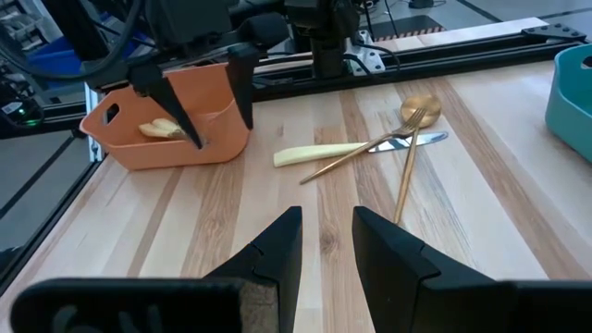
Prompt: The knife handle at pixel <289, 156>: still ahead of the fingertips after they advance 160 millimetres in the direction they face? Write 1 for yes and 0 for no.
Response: 1

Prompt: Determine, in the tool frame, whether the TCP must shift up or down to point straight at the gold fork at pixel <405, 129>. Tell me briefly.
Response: It's down in the gripper's frame.

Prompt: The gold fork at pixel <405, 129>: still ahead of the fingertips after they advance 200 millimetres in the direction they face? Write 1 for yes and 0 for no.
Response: 1

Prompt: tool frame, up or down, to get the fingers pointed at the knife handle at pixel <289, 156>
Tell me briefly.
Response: It's down in the gripper's frame.

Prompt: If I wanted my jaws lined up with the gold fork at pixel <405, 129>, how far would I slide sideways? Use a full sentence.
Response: Laterally, the gold fork at pixel <405, 129> lies away from the gripper tips by 4.9 inches right.

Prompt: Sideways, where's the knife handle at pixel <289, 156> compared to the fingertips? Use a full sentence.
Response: Seen from the wrist camera, the knife handle at pixel <289, 156> is offset from the fingertips by 1.0 inches left.

